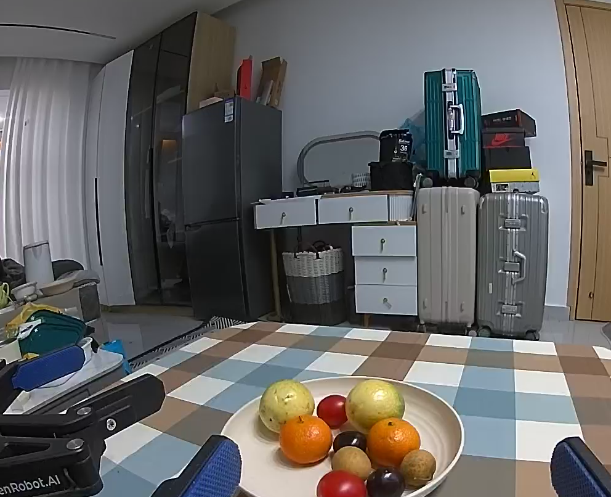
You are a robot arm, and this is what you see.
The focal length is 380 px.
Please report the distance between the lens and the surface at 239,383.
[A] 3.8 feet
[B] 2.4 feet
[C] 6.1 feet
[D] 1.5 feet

[D] 1.5 feet

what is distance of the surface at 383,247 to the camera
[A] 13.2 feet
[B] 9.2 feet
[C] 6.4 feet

[C] 6.4 feet

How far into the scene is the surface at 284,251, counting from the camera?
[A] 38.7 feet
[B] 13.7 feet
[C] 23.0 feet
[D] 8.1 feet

[D] 8.1 feet

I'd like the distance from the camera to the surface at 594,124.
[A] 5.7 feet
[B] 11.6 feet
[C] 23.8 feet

[A] 5.7 feet

